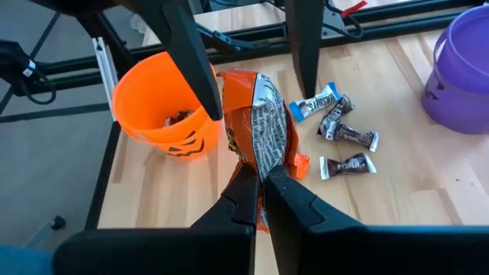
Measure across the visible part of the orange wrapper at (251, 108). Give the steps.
Actual span ≈ 4.1 cm
Edges: (237, 70), (273, 166)
Apparent span = √((273 − 237)² + (166 − 70)²) = 103 px
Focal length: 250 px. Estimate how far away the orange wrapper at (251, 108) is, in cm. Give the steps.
Depth = focal length × actual span ÷ apparent span = 250 × 4.1 ÷ 103 = 10.0 cm
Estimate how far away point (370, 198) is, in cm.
33.2
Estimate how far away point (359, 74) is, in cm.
44.1
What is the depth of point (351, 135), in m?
0.362
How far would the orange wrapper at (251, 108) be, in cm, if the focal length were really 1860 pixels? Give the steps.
Depth = focal length × actual span ÷ apparent span = 1860 × 4.1 ÷ 103 = 74.0 cm
